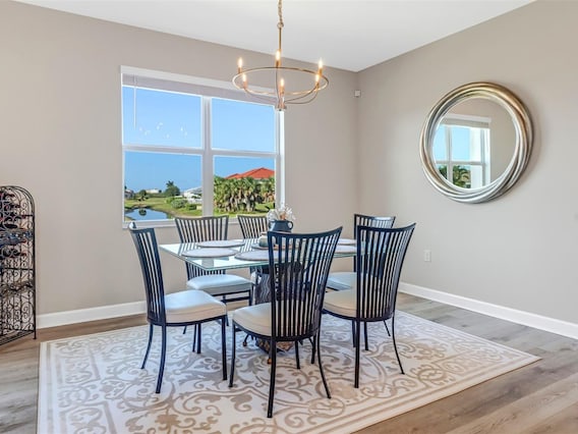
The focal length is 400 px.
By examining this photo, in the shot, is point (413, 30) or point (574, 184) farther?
point (413, 30)

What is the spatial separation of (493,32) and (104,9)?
3378mm

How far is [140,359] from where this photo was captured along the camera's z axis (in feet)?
8.78

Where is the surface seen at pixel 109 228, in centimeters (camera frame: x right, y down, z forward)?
(-164, 11, 360)

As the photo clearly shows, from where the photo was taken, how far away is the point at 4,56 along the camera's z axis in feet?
10.3

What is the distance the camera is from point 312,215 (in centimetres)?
478

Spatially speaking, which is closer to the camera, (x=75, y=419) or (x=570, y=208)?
(x=75, y=419)

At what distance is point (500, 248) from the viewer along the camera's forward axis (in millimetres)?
3606

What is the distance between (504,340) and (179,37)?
3.90 meters

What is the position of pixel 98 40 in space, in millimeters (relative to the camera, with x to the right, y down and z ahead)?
(-1688, -1561, 3496)

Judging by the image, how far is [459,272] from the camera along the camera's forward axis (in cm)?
397

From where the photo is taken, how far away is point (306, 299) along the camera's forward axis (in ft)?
6.89

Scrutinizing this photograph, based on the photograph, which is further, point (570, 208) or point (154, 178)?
point (154, 178)

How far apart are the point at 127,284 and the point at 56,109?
64.9 inches

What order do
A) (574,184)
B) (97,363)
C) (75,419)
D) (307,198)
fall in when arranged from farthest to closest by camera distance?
(307,198), (574,184), (97,363), (75,419)

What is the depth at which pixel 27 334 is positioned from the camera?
123 inches

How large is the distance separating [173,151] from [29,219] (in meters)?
1.39

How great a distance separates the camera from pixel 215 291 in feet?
9.55

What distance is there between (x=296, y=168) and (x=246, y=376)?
274 cm

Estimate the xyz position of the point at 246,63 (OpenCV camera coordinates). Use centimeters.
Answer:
(-45, -163, 422)

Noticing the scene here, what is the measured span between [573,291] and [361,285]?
1946 mm

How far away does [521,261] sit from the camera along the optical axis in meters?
3.45

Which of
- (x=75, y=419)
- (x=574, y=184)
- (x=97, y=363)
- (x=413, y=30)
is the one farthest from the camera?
(x=413, y=30)
